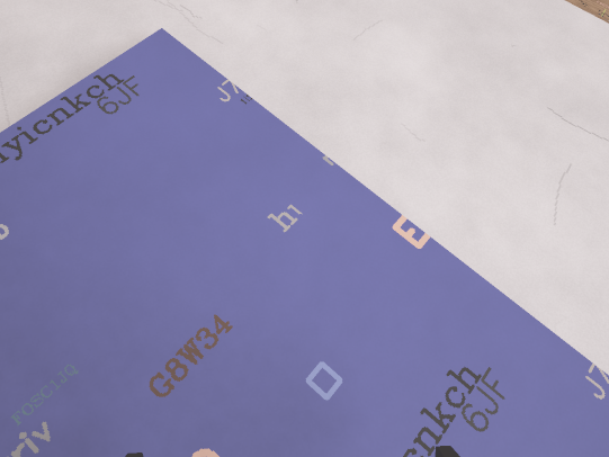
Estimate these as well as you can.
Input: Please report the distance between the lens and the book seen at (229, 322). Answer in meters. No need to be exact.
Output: 0.15m
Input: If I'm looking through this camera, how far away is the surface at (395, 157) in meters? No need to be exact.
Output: 0.21m
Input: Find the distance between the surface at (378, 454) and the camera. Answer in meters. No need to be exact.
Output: 0.14m
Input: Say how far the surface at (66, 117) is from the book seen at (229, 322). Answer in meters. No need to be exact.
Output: 0.10m
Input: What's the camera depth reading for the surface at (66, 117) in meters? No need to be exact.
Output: 0.17m
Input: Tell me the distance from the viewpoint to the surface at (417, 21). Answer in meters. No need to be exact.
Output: 0.24m
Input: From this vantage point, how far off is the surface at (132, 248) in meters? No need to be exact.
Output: 0.15m
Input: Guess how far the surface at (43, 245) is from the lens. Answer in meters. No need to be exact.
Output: 0.15m
